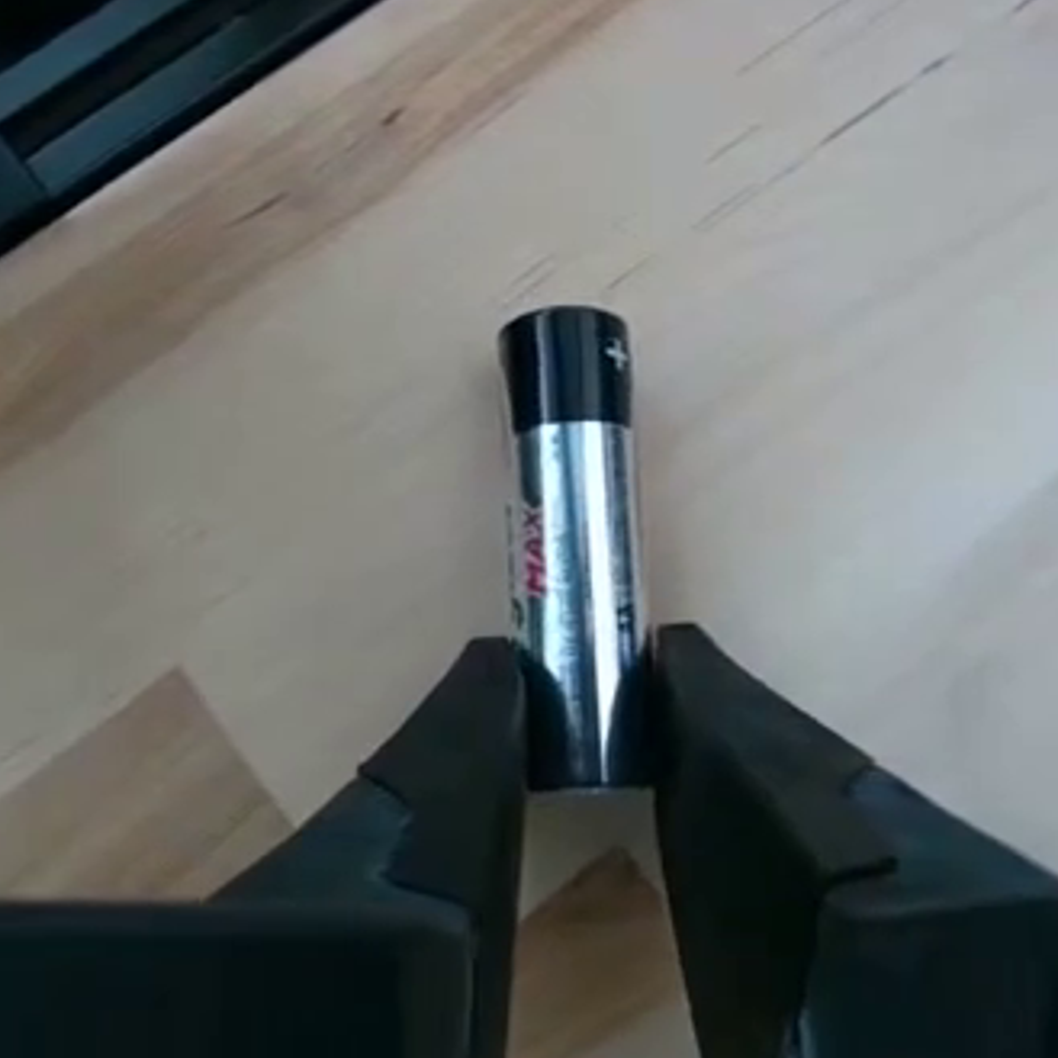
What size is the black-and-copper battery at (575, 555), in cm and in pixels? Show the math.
Physical span ≈ 4.4 cm
Endpoints: (561, 309), (590, 790)
Span in the image = sqrt((590 - 561)^2 + (790 - 309)^2) = 482 px
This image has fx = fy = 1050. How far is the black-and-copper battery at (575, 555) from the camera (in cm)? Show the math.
Distance from the camera = focal length * physical span / span in the image = 1050 * 4.4 / 482 = 9.6 cm
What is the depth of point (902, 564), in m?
0.099
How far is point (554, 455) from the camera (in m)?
0.095
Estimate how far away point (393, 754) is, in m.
0.079
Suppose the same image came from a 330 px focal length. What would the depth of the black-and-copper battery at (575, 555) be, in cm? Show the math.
Distance from the camera = focal length * physical span / span in the image = 330 * 4.4 / 482 = 3.0 cm
